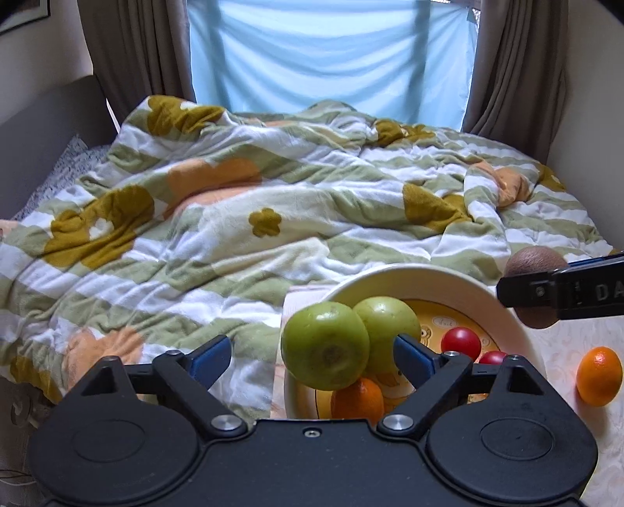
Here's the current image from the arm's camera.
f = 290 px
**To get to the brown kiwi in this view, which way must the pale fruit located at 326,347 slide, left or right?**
Right

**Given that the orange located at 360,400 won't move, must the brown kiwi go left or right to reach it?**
Left

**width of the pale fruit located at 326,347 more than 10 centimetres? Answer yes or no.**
No

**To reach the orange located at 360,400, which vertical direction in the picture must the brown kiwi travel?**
Down

